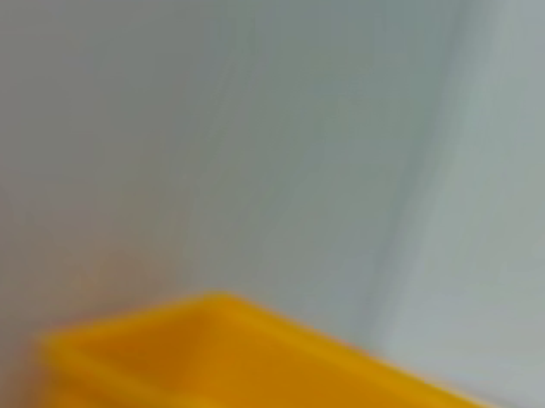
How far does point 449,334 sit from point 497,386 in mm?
55

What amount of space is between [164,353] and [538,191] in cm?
37.9

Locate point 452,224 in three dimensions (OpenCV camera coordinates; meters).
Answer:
(0.147, 0.017, 0.853)

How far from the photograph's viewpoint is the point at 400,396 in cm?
52.0

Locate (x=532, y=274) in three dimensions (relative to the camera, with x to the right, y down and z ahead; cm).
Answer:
(20.6, 5.6, 83.6)

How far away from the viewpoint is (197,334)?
0.569m

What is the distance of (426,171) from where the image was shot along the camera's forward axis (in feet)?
2.805

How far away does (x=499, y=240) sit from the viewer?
2.760 feet

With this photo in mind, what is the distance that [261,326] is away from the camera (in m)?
0.554

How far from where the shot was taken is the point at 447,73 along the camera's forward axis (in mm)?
837

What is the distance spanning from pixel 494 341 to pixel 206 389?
1.175ft

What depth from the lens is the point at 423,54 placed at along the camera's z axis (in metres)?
0.842

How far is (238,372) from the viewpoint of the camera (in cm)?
55.8

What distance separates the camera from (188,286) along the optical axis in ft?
2.124

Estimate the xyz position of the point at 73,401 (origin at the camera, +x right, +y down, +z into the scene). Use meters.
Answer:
(-0.084, 0.084, 0.456)
